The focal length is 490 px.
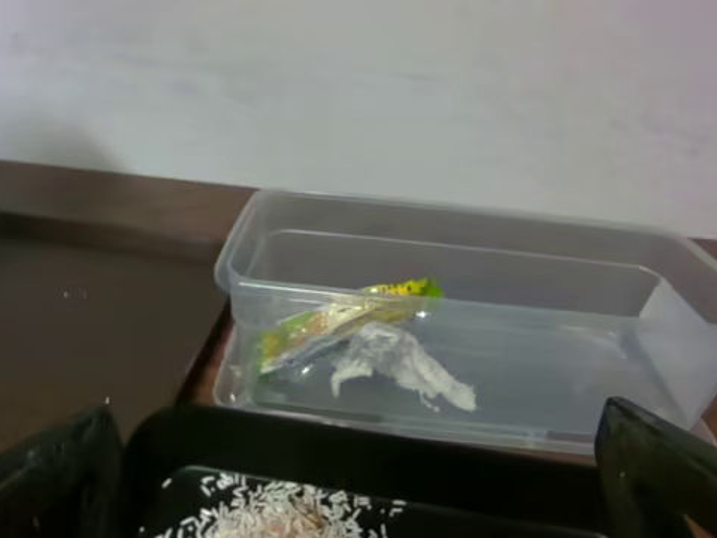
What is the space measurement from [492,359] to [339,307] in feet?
0.318

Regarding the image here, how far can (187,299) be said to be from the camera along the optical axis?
0.394 meters

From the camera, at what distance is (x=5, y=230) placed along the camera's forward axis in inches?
17.95

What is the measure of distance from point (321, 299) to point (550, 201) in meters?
0.428

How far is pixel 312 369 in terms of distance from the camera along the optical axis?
0.307 metres

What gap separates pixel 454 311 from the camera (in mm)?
265

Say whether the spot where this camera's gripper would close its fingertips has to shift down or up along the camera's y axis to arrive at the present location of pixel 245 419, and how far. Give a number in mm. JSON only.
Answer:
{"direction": "down", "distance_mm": 44}

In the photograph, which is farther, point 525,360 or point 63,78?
point 63,78

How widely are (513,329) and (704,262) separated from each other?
152mm

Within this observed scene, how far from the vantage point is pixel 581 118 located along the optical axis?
544mm

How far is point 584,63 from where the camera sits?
0.514m

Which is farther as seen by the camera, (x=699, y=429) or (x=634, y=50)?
(x=634, y=50)

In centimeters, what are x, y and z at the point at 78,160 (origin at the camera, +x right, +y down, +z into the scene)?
(-35.8, -13.8, 60.7)

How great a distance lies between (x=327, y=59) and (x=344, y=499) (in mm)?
445

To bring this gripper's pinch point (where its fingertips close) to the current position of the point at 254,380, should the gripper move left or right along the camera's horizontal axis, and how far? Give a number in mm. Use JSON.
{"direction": "left", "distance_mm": 66}

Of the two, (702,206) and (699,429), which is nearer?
(699,429)

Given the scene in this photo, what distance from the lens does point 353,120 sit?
1.839 feet

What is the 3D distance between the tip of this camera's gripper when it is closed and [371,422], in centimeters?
21.7

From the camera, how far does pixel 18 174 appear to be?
0.581m

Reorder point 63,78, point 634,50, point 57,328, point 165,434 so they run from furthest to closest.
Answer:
point 63,78 > point 634,50 > point 57,328 > point 165,434

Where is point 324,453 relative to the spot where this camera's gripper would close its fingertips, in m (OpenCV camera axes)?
(-0.016, 0.062, 0.159)

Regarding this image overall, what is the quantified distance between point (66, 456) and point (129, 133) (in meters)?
0.587

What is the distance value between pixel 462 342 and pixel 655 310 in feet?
0.579

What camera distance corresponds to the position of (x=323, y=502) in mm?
254

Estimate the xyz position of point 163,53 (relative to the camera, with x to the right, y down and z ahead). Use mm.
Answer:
(-219, -242, 534)

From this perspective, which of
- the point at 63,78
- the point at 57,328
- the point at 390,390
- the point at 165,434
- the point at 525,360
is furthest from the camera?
the point at 63,78

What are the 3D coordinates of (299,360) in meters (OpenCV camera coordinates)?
(-0.037, 0.058, 0.304)
